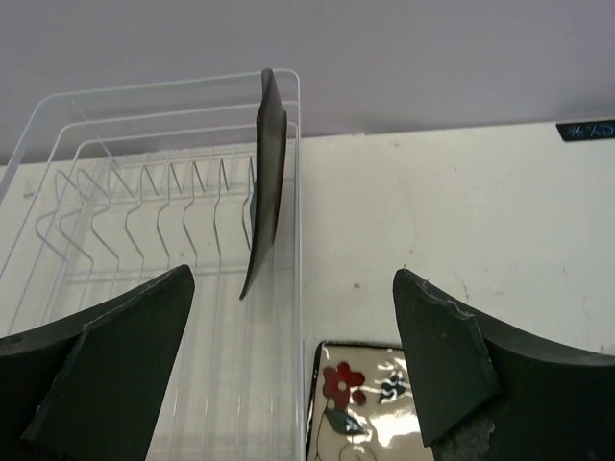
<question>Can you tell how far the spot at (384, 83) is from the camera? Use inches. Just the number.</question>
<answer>17.8</answer>
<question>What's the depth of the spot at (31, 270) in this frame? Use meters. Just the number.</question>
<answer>0.449</answer>
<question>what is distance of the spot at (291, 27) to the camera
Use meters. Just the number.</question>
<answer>0.395</answer>
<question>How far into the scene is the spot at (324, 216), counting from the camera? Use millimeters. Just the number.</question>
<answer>451</answer>
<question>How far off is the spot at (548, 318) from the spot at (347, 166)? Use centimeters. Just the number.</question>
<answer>27.9</answer>
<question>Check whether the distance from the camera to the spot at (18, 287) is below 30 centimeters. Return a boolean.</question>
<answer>false</answer>
